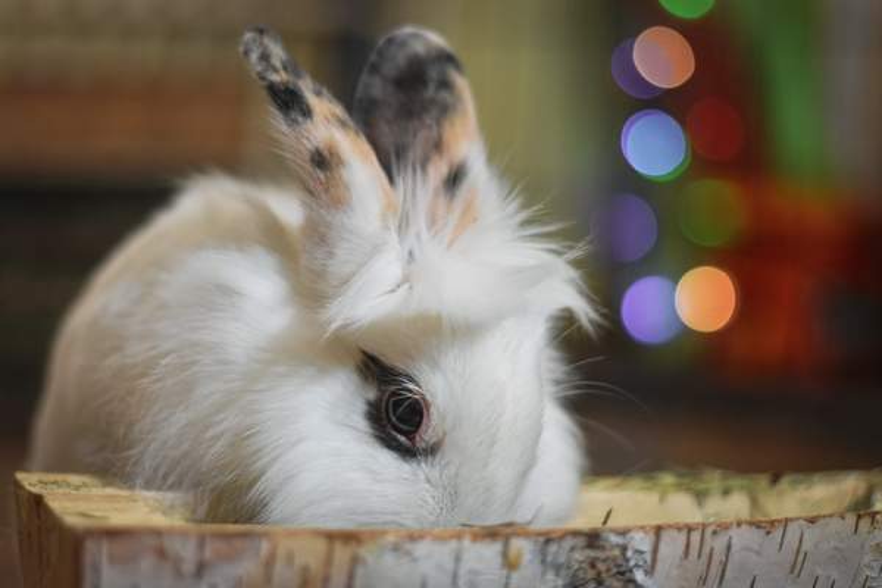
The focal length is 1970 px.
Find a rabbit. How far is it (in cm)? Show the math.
Position in the image: (334, 322)
Opposite edges: (34, 432), (563, 247)
Span in the image = √((563 − 34)² + (432 − 247)²) = 560 px
Actual span ≈ 22.0 cm
Distance from the camera = focal length × actual span / span in the image = 1970 × 22.0 / 560 = 77.4 cm
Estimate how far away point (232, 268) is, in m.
0.81
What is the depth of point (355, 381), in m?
0.76
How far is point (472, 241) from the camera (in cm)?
79.4
